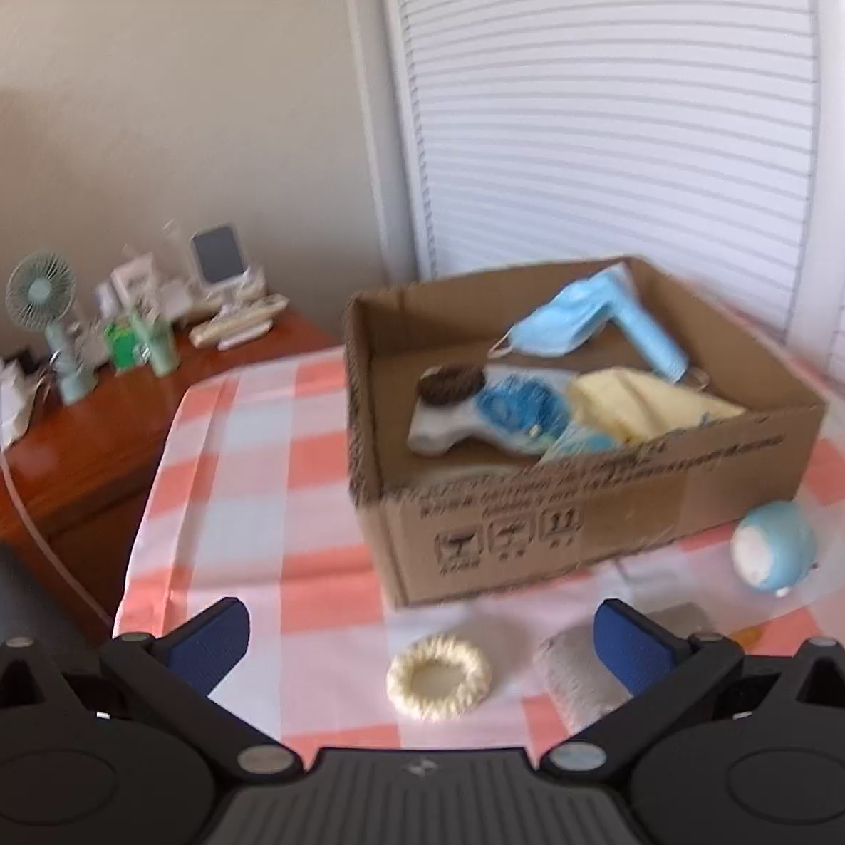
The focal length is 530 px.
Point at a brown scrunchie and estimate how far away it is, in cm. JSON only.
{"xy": [445, 385], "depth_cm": 34.2}
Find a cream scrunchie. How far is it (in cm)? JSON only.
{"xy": [437, 650], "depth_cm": 23.5}
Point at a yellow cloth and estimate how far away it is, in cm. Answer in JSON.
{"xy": [631, 405], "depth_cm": 31.5}
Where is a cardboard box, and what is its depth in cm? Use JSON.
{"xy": [445, 537], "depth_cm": 23.2}
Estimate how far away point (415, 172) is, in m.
0.891
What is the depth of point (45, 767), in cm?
4.7
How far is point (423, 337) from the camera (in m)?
0.435
